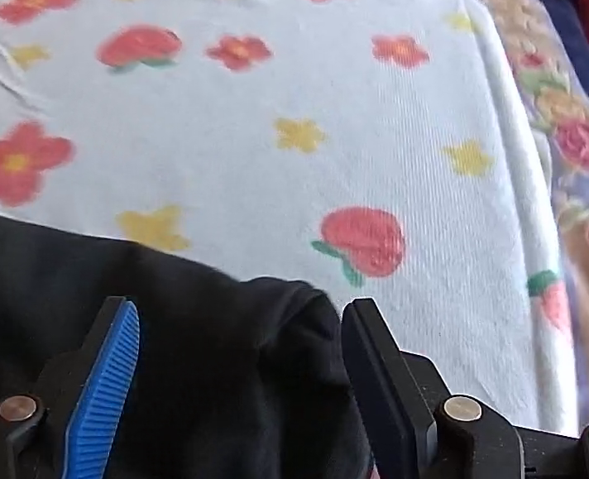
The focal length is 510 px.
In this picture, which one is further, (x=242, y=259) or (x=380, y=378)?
(x=242, y=259)

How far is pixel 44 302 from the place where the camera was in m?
0.146

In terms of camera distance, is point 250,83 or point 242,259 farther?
point 250,83

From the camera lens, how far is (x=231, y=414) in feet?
0.428

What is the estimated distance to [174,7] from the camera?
0.940 ft

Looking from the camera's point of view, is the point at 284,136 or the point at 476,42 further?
the point at 476,42

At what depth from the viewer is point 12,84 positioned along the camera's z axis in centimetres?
23.9

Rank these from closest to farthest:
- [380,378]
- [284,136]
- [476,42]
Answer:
[380,378]
[284,136]
[476,42]

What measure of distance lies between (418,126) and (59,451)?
0.683ft

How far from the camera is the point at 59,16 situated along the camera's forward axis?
11.15 inches

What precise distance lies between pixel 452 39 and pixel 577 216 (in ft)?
1.192

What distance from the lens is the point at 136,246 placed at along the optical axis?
0.160 m

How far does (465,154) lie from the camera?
225 millimetres

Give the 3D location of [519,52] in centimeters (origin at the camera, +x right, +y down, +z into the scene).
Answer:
(38.7, -30.3, 77.2)

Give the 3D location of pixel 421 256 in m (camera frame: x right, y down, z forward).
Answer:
(0.048, 0.007, 0.191)

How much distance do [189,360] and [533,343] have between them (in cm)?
12.0

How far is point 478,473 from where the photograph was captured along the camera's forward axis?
0.066 meters

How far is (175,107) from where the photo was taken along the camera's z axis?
0.753ft

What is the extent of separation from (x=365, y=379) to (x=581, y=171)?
623 millimetres

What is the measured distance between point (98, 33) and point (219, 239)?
16.8 cm

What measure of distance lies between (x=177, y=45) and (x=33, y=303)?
0.566ft

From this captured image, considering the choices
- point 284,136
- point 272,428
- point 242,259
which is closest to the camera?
point 272,428

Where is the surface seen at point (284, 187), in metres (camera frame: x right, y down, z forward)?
(-0.004, -0.021, 0.206)
